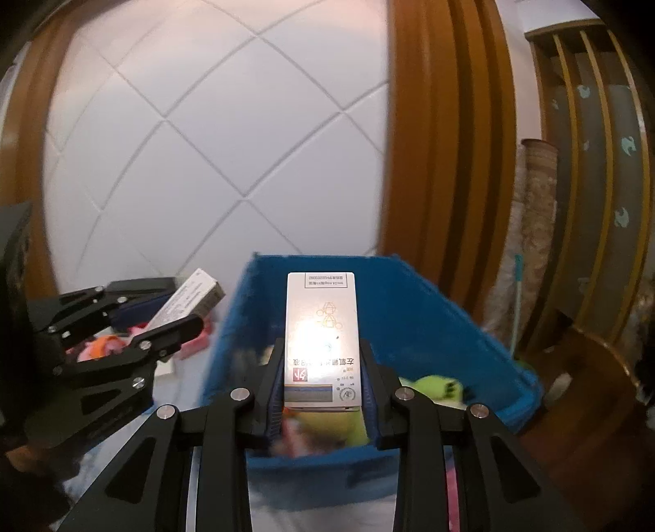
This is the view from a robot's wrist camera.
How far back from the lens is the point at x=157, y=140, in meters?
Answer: 0.624 meters or so.
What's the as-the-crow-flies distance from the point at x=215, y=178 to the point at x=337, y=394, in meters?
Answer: 0.798 meters or so.
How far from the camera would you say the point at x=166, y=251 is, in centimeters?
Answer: About 77.9 centimeters from the camera.
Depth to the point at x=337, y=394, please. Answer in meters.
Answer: It's 0.097 meters away.
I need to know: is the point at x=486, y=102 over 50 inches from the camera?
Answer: no
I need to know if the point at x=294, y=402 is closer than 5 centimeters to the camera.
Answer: no
